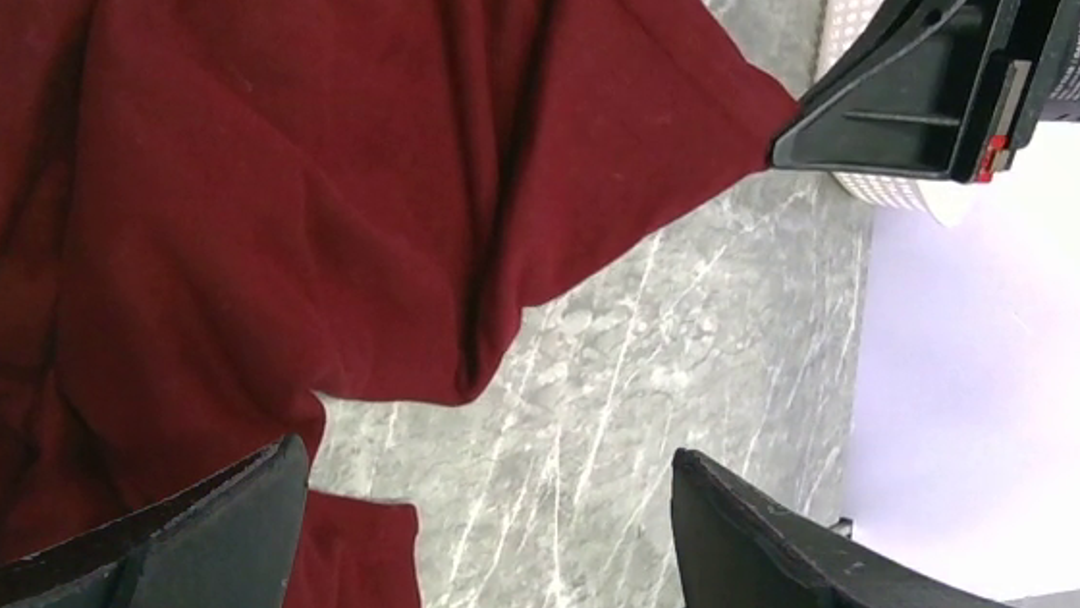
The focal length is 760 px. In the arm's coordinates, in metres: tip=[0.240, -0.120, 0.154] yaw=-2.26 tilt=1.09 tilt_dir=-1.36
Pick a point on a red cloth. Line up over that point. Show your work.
Red cloth: pixel (242, 159)
Going straight down, the gripper lands at: (209, 400)
Gap right in the image ≈ 0.016 m
Gap up in the image ≈ 0.072 m
Image right, in the arm's axes = (cos(yaw), sin(yaw)) = (cos(-2.26), sin(-2.26)) = (-0.636, -0.772)
Image up, in the arm's axes = (-sin(yaw), cos(yaw)) = (0.772, -0.636)
Move = gap right × image right + gap up × image up = 0.016 × (-0.636, -0.772) + 0.072 × (0.772, -0.636) = (0.045, -0.058) m
New position = tip + move = (0.240, -0.120) + (0.045, -0.058) = (0.285, -0.178) m
Distance to move = √(0.045² + (-0.058)²) = 0.073 m
Lined up before moving (within 0.02 m)? 0.073 ≥ 0.02, so no
